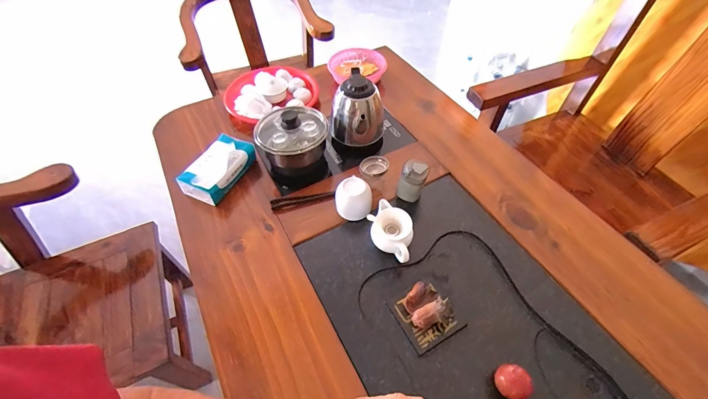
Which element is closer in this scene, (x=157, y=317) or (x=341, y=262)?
(x=341, y=262)

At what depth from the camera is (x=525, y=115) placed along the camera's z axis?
1.81 metres

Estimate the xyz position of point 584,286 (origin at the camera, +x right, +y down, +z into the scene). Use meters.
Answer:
(0.420, 0.158, 0.595)

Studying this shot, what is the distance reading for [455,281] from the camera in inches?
24.36

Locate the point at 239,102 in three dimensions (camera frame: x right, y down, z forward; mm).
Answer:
(-308, -260, 878)

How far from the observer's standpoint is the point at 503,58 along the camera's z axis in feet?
5.67

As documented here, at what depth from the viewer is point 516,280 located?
61.2 centimetres

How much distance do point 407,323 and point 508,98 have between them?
89.8 centimetres

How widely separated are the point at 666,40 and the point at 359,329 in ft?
4.76

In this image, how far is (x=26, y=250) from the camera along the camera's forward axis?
0.95 m

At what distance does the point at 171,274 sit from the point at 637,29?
76.41 inches

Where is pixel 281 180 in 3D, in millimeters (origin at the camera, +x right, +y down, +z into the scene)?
(-175, -45, 781)

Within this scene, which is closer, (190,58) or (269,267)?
(269,267)

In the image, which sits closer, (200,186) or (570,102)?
(200,186)

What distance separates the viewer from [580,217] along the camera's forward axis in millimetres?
679

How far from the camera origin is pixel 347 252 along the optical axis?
64.6 centimetres

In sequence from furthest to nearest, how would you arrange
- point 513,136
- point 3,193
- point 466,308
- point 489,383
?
1. point 513,136
2. point 3,193
3. point 466,308
4. point 489,383

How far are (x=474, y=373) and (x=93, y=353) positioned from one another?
1.642 feet

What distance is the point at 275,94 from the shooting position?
910 mm

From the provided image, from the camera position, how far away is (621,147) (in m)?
1.20

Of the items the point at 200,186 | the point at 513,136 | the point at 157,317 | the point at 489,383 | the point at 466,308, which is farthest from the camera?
the point at 513,136

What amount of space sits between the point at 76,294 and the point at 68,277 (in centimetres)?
7.3

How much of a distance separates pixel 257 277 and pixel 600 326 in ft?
1.99
